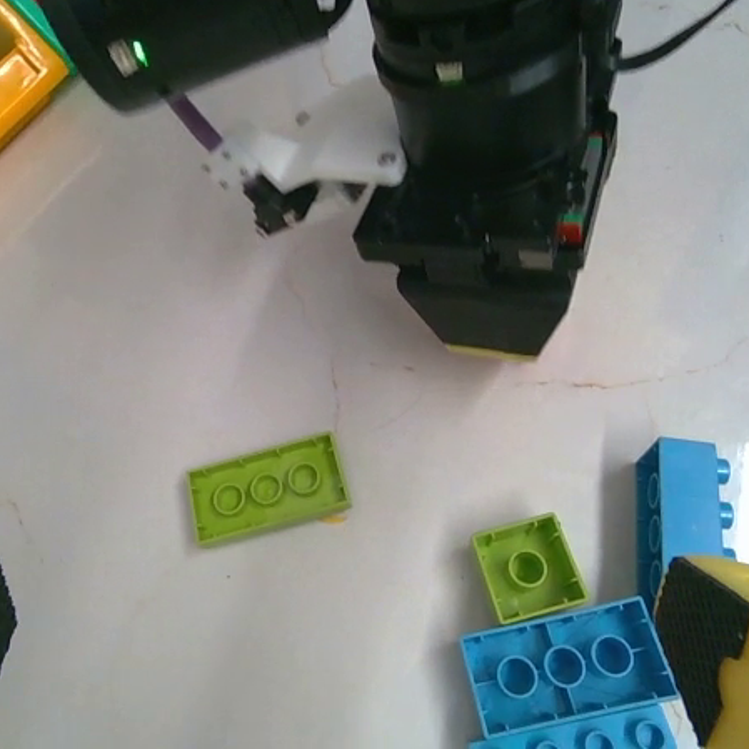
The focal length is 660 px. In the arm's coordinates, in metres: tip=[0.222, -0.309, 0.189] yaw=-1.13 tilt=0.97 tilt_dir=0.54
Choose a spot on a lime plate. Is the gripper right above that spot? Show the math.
Lime plate: pixel (267, 487)
Going straight down, the gripper lands at: (399, 669)
Gap right in the image ≈ -0.049 m
Gap up in the image ≈ 0.069 m
Image right, in the arm's axes = (cos(yaw), sin(yaw)) = (cos(-1.13), sin(-1.13)) = (0.427, -0.904)
Image up, in the arm's axes = (-sin(yaw), cos(yaw)) = (0.904, 0.427)
Move = gap right · image right + gap up · image up = -0.049 · (0.427, -0.904) + 0.069 · (0.904, 0.427) = (0.041, 0.074) m
Goal = tip + move = (0.222, -0.309) + (0.041, 0.074) = (0.263, -0.235) m
Length of the move = √(0.041² + 0.074²) = 0.085 m
Lined up (within 0.02 m)? 0.085 ≥ 0.02, so no
